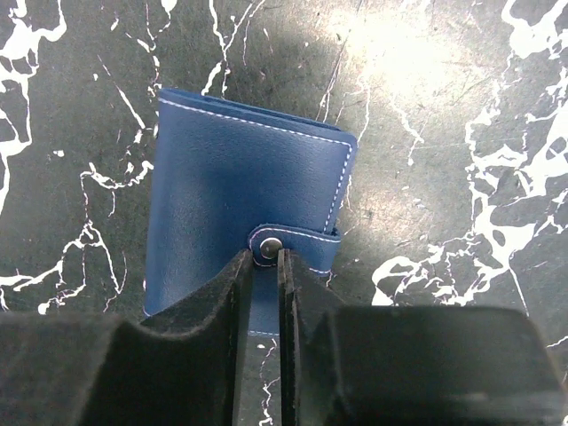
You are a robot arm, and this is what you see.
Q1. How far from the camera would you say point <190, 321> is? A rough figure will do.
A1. 74mm.

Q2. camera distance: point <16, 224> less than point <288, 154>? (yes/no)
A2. No.

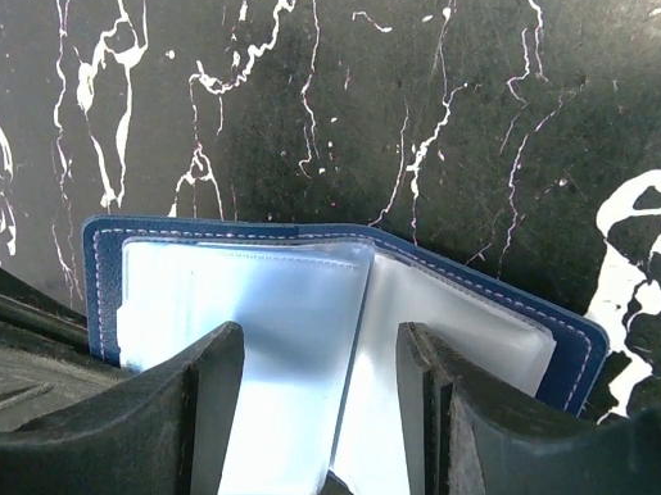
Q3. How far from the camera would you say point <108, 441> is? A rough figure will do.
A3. 66mm.

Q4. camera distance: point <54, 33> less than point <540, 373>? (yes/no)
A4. No.

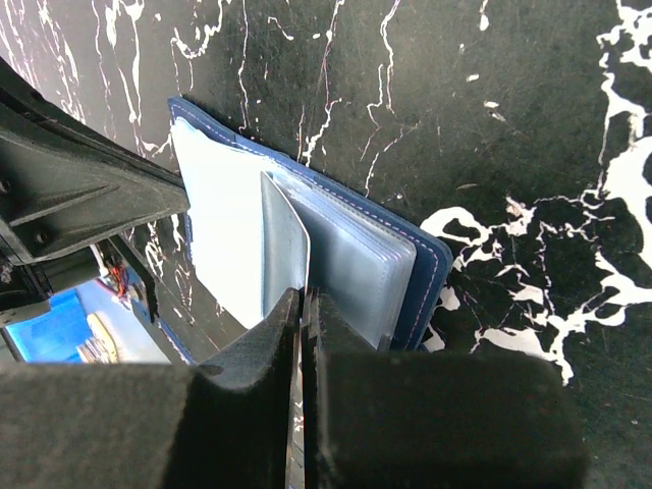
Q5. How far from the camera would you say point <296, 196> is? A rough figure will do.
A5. 142mm.

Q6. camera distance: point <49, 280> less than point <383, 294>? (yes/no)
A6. No.

